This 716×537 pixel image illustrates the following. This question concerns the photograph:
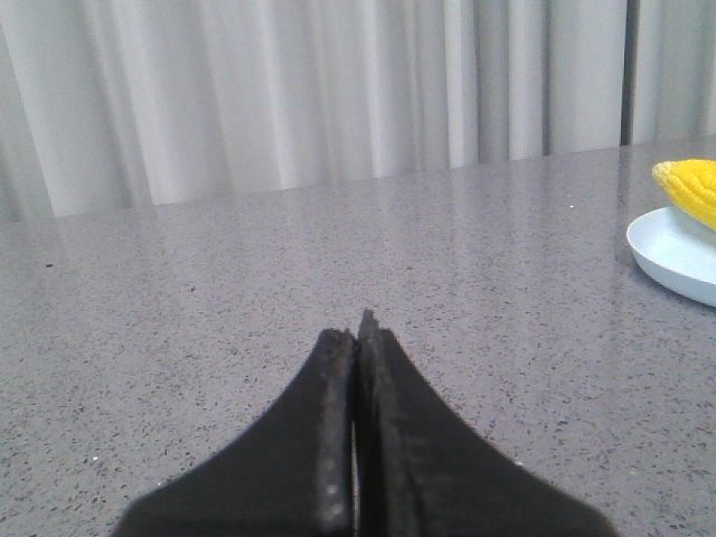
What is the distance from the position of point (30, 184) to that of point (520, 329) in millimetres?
679

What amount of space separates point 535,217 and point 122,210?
53.1 centimetres

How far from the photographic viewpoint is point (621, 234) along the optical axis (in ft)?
1.502

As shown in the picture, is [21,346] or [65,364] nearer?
[65,364]

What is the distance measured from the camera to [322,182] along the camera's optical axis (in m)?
0.766

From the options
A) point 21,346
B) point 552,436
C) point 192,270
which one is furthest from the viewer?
point 192,270

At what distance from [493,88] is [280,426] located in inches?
29.38

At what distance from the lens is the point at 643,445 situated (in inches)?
9.08

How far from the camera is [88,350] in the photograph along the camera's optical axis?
365 millimetres

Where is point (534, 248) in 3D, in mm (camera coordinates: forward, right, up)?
(446, 142, -4)

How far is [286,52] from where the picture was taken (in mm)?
703

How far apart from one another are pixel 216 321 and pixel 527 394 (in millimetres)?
216

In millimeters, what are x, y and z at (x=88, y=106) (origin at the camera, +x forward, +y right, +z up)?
(706, -345, 175)

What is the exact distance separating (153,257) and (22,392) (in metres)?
0.220

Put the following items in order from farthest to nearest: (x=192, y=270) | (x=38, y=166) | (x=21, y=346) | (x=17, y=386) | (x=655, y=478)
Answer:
(x=38, y=166)
(x=192, y=270)
(x=21, y=346)
(x=17, y=386)
(x=655, y=478)

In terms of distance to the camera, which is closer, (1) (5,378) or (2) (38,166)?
(1) (5,378)

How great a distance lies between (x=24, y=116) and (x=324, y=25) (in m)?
0.396

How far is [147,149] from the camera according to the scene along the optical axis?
71.3cm

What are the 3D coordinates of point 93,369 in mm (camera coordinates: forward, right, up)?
(340, -163, -78)

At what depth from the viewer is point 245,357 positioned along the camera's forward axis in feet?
1.094

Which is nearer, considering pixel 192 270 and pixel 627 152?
pixel 192 270

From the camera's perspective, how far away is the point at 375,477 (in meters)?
0.084

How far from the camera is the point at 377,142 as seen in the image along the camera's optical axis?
2.461ft
